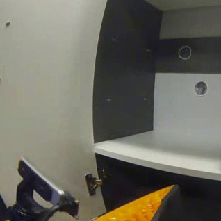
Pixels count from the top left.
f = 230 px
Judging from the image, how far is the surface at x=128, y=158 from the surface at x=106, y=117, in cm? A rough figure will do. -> Around 17 centimeters.
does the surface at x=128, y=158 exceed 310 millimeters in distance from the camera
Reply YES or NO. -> YES
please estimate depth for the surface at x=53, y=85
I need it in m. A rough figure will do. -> 0.45 meters, roughly.
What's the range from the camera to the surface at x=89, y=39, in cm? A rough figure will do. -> Estimated at 50 centimeters.
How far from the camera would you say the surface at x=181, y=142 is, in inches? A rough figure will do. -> I'd say 22 inches.
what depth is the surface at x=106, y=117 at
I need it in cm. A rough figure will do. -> The camera is 60 centimeters from the surface at x=106, y=117.
